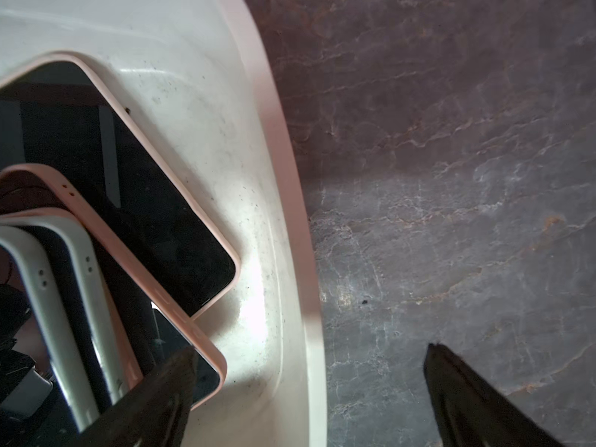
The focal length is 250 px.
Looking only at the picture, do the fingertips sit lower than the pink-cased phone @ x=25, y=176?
Yes.

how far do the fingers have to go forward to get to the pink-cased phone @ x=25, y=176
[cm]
4.8 cm.

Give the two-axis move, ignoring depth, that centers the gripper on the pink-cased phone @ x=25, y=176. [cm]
13.2 cm left, then 5.3 cm up.

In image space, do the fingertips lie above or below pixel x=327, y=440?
Above.

